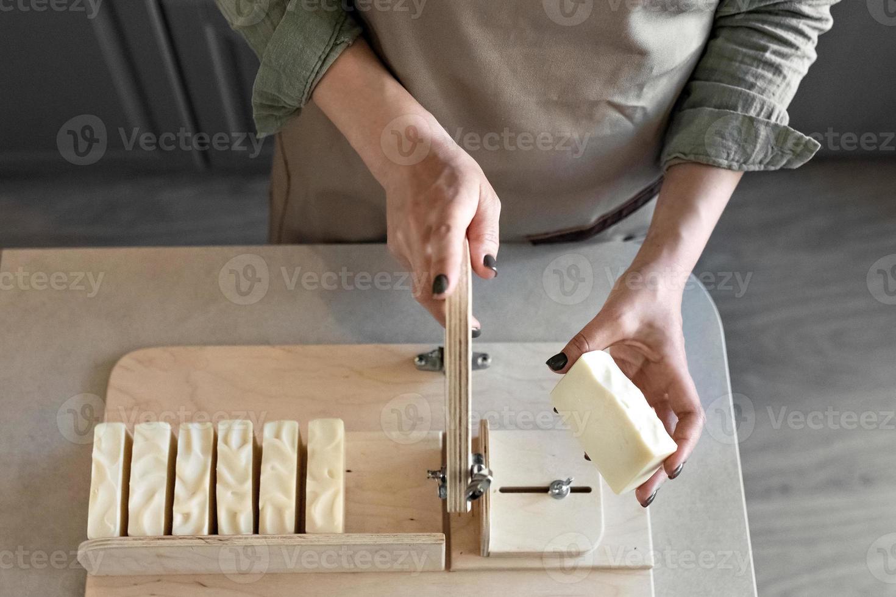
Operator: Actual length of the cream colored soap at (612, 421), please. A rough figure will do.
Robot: About 8 centimeters.
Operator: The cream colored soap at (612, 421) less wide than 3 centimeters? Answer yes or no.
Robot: No
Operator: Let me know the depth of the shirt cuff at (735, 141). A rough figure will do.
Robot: 75 centimeters from the camera.
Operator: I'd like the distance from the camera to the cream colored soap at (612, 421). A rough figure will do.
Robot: Its depth is about 66 centimeters.
